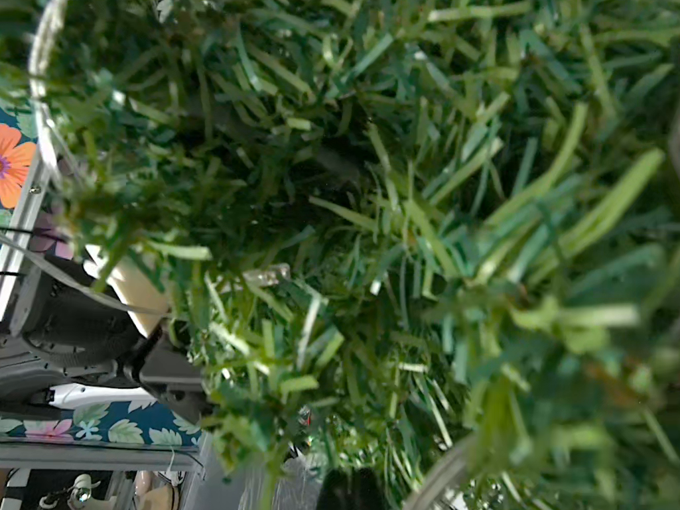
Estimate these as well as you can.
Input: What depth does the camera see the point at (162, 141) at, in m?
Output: That's 0.092 metres.
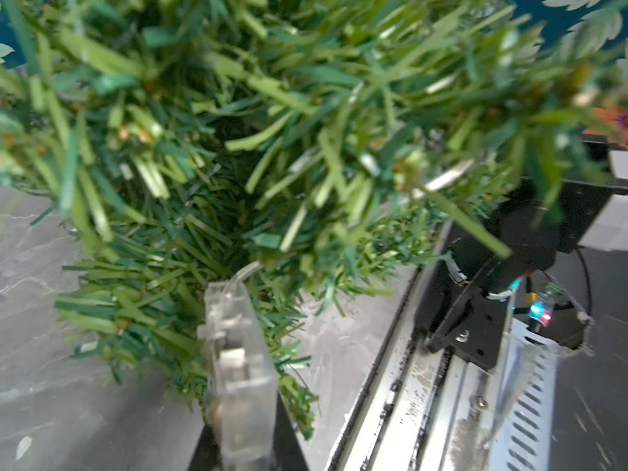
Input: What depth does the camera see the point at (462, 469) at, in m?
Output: That's 0.267 metres.
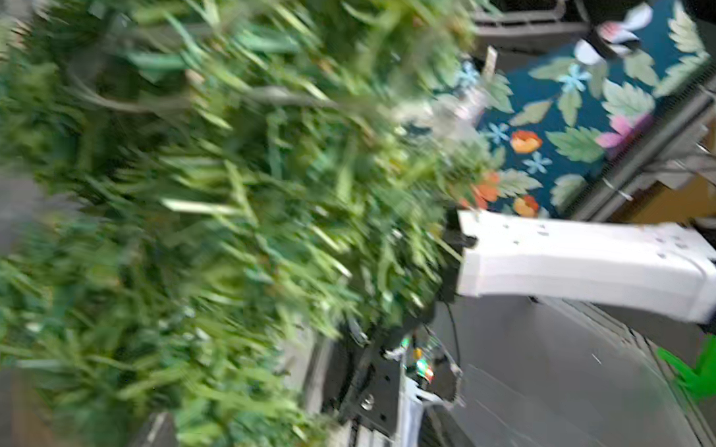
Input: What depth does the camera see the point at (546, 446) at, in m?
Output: That's 0.520 metres.
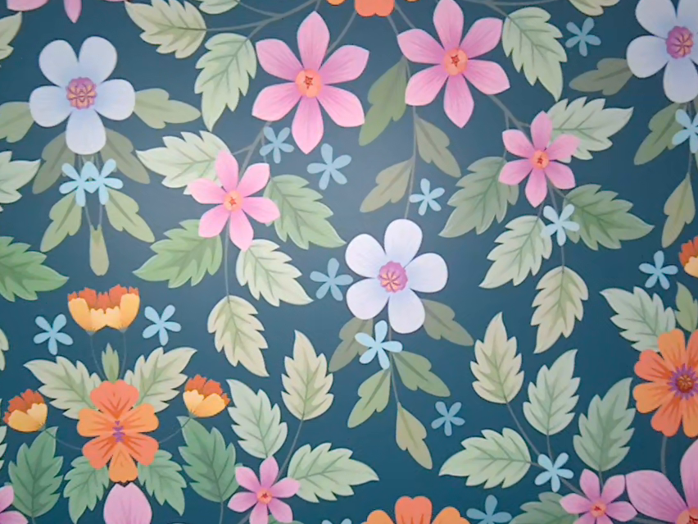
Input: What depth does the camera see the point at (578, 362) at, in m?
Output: That's 0.450 metres.
